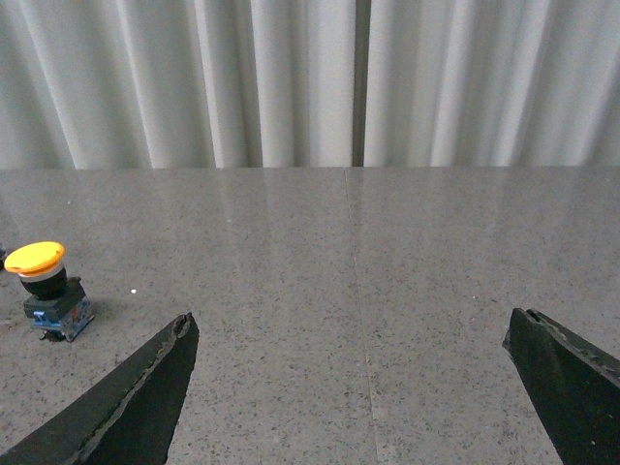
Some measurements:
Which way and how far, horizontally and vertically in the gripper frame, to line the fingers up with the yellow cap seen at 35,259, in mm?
214 mm left, 88 mm down

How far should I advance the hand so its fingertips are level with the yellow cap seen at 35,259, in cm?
16.3 cm

